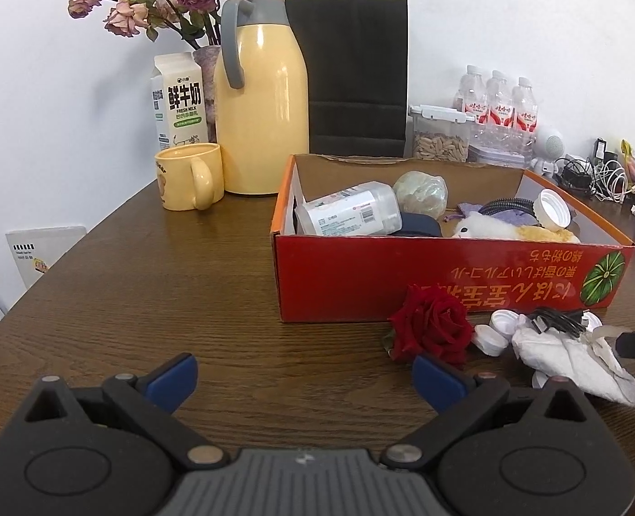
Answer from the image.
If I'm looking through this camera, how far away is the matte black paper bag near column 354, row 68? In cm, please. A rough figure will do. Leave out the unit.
51
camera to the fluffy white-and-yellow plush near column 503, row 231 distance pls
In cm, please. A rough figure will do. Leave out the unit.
26
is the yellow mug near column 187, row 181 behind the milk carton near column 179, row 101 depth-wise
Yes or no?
No
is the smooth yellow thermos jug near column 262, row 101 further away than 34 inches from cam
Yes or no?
No
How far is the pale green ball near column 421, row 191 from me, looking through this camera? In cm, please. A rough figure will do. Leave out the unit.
36
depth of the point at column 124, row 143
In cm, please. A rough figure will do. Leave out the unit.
68
